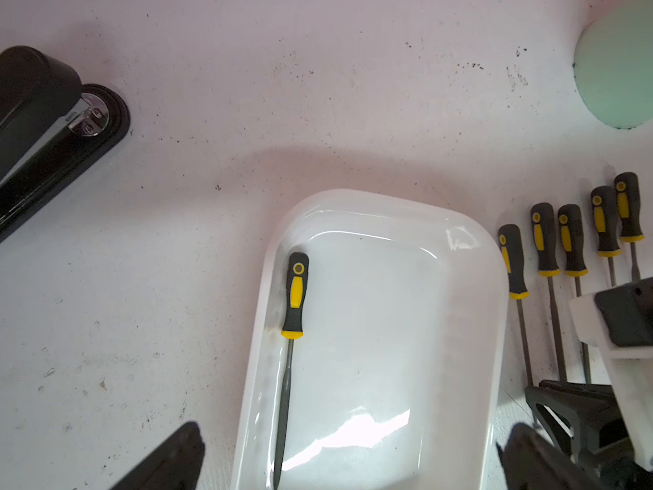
The lateral and vertical move bringing the gripper in line with the black stapler at pixel 3,158 is 0.206 meters to the left and 0.054 meters up.
Along the gripper's pointing direction, the black stapler at pixel 3,158 lies ahead of the fingertips by 0.130 meters.
